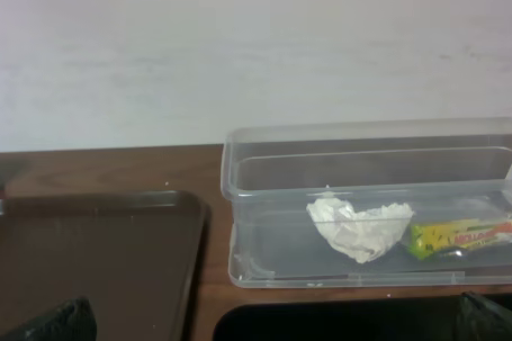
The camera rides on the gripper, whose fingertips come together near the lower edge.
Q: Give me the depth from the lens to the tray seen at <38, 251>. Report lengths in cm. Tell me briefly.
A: About 38.7 centimetres.
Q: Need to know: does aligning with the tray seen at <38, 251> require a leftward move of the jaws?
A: yes
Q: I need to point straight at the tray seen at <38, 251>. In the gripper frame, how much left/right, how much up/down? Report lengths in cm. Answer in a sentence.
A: Move the gripper 24.5 centimetres to the left and 14.6 centimetres down.
